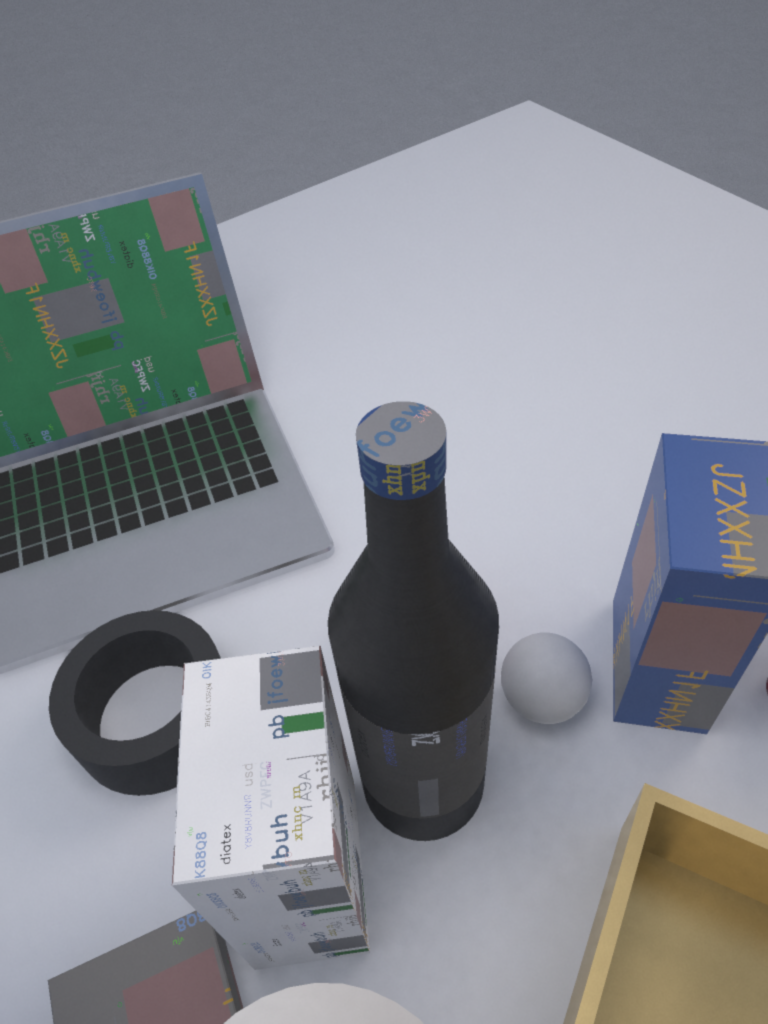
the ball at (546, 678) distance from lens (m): 0.47
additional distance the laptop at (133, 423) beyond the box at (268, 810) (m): 0.38
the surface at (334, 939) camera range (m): 0.39
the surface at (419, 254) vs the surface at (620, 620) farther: surface at (419, 254)
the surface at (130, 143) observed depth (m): 2.50
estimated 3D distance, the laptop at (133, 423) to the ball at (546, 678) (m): 0.43
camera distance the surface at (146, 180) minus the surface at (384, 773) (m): 1.93
